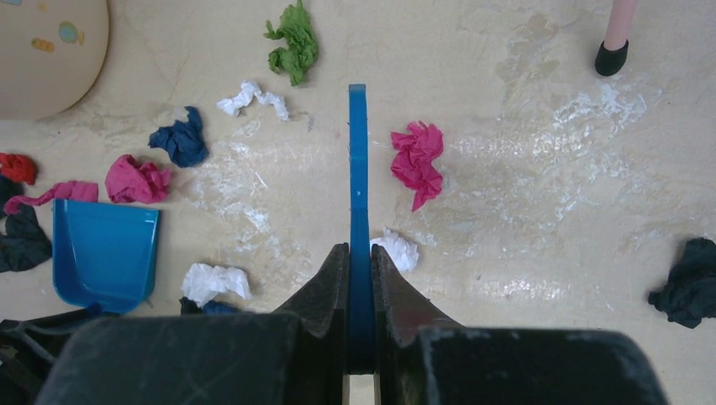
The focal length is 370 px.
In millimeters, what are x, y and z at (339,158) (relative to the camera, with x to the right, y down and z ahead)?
(-23, -46, 340)

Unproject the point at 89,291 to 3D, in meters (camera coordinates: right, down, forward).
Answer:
(-0.315, 0.096, 0.415)

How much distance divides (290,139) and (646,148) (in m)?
0.302

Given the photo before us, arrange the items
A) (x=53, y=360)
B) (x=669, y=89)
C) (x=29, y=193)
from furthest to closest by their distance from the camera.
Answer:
(x=29, y=193)
(x=53, y=360)
(x=669, y=89)

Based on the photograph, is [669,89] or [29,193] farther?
[29,193]

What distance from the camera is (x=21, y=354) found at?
0.288 m

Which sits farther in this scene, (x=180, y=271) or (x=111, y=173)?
(x=180, y=271)

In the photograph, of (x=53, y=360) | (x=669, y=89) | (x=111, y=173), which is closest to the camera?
(x=669, y=89)

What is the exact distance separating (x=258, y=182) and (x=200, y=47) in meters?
0.144

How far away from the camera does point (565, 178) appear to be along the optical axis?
303 mm

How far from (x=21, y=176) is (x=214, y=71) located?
0.257m

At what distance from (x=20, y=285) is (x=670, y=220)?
0.682 meters

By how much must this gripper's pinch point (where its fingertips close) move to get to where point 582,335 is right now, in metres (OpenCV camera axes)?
(0.023, -0.014, -0.114)

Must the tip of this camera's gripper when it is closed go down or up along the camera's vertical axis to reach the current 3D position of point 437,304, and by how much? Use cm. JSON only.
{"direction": "down", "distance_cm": 6.3}

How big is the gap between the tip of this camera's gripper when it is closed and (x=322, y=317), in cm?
7.0

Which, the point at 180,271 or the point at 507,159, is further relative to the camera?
the point at 180,271

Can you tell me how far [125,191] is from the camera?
0.356 metres

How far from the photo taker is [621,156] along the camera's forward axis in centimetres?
29.3

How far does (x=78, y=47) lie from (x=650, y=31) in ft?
1.615

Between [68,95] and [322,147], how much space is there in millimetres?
266

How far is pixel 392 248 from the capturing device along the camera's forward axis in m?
0.323

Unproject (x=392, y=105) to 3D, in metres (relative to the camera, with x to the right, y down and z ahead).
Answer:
(0.024, -0.091, 0.326)

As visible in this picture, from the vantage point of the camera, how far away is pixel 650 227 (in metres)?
0.294

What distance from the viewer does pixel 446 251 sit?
330 millimetres

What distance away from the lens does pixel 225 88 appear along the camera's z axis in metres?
0.356

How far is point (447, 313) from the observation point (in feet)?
1.102

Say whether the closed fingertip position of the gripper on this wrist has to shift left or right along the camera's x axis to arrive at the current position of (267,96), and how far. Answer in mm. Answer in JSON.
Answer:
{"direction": "left", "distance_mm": 86}
